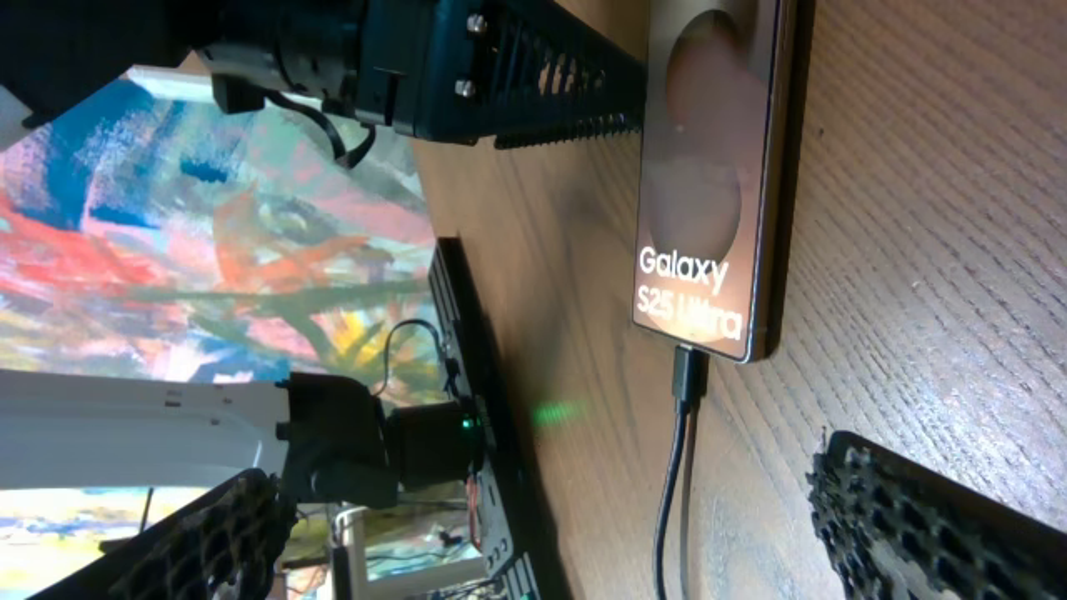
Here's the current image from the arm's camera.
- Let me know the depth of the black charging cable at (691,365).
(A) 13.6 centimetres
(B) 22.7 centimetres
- (B)
